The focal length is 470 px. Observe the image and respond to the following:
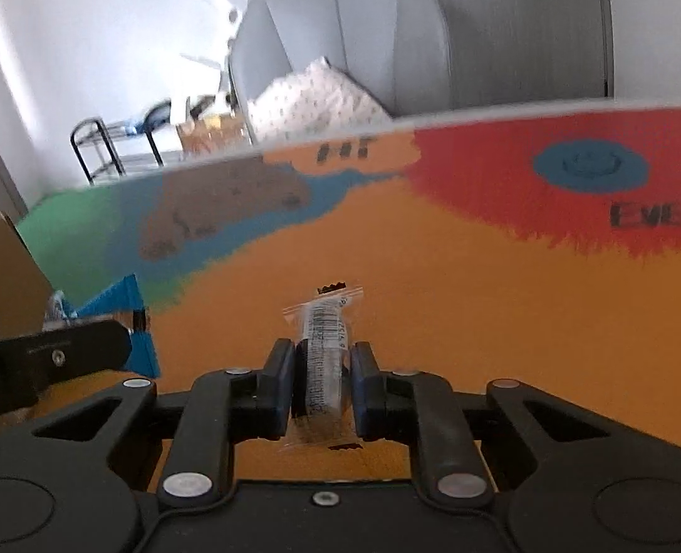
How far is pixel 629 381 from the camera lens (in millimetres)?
173

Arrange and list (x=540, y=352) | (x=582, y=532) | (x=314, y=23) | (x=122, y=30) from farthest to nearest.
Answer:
(x=122, y=30) > (x=314, y=23) > (x=540, y=352) > (x=582, y=532)

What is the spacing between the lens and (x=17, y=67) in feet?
6.484

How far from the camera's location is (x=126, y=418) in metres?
0.075

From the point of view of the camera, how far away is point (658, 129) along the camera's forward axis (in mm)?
328

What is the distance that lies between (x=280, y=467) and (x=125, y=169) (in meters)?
2.486

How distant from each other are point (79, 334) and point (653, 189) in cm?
33.8

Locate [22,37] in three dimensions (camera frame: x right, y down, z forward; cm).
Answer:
(-172.4, -125.5, 184.5)

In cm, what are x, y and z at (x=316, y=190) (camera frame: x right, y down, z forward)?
(-1.9, -6.9, 37.2)

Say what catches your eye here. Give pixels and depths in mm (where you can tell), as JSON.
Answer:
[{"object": "blue packet", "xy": [121, 295], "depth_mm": 176}, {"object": "clear-wrapped dark snack bar", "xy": [326, 358]}, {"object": "table", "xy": [501, 314], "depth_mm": 224}]

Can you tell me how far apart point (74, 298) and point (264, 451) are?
0.753 ft

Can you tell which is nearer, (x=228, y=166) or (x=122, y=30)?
(x=228, y=166)

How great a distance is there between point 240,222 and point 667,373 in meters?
0.307

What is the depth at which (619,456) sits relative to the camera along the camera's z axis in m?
0.060

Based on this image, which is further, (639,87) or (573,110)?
(639,87)

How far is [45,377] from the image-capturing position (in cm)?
10.9

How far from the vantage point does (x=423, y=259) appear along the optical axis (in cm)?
27.3

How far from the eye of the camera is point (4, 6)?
172.7 cm
